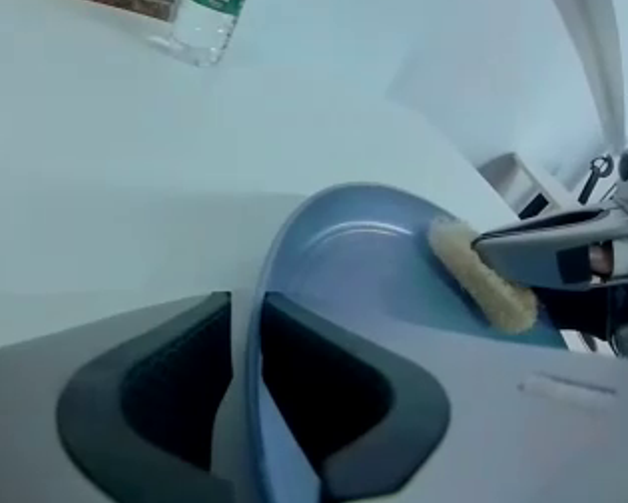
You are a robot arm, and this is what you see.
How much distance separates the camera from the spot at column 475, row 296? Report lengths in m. 0.21 metres
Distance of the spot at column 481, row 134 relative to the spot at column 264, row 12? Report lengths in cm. 110 centimetres
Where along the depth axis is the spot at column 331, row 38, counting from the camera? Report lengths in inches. 16 inches
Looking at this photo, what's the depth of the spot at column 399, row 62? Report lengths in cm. 51 centimetres
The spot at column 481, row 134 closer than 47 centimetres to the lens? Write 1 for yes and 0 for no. 0
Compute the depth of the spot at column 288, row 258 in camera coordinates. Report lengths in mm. 154 millimetres
